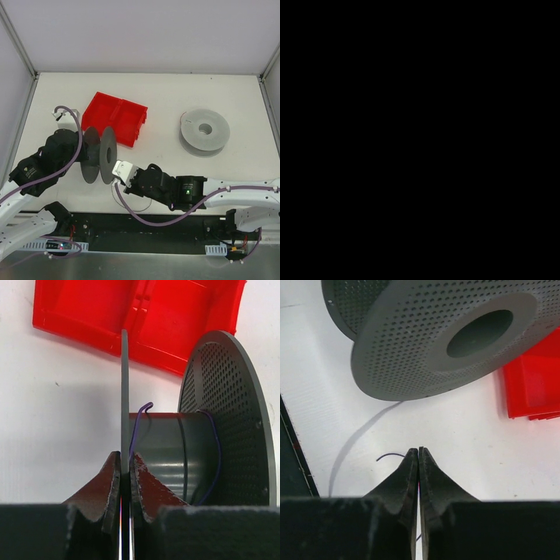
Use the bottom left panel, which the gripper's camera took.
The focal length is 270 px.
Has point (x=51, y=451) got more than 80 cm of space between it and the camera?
No.
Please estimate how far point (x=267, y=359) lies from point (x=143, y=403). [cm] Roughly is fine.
About 22 cm.
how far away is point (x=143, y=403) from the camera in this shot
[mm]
About 377 mm.
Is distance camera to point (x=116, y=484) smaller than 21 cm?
Yes.
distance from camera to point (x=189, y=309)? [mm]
About 414 mm.
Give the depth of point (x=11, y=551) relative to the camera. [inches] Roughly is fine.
About 1 in.
